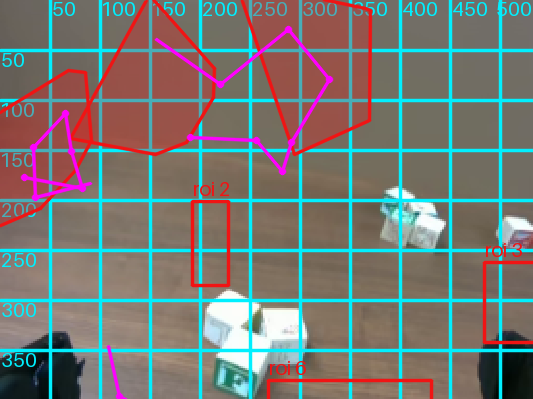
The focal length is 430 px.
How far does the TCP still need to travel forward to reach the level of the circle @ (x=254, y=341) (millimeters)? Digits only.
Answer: 148
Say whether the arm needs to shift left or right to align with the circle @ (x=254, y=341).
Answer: left
